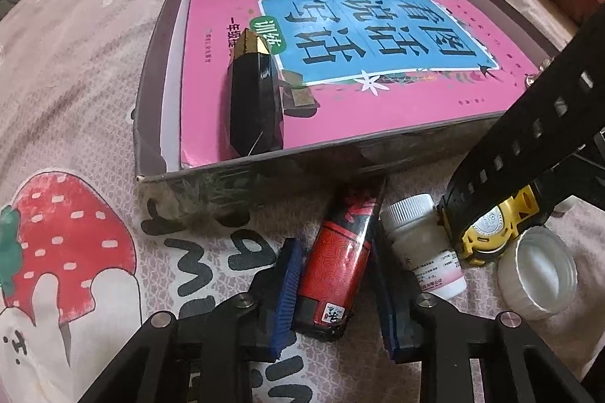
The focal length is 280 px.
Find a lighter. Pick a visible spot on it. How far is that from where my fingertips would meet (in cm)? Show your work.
Where the fingertips would meet: at (337, 247), depth ≈ 13.1 cm
Lighter: at (343, 253), depth ≈ 10.7 cm
Forward = object depth - fingertip depth = 10.7 - 13.1 = -2.4 cm
Right of the fingertips ≈ 0.2 cm
Down from the fingertips ≈ -0.4 cm
Straight-line distance = √(forward² + right² + down²) = √((-2.4)² + 0.2² + (-0.4)²) = 2.4 cm
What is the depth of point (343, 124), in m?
0.135
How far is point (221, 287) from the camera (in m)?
0.099
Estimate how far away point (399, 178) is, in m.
0.136
